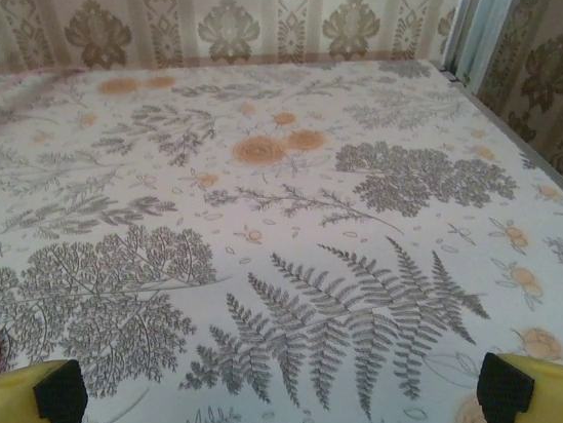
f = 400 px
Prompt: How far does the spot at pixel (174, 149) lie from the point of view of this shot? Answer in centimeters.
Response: 31.5cm.

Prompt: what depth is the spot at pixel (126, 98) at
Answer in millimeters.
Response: 379mm.

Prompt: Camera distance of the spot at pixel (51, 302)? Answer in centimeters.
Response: 20.5cm.

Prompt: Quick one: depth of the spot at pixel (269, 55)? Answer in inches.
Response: 18.8in.

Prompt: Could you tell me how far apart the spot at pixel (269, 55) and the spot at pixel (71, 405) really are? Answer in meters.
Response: 0.453m.

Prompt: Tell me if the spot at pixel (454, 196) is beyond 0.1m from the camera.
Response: Yes.

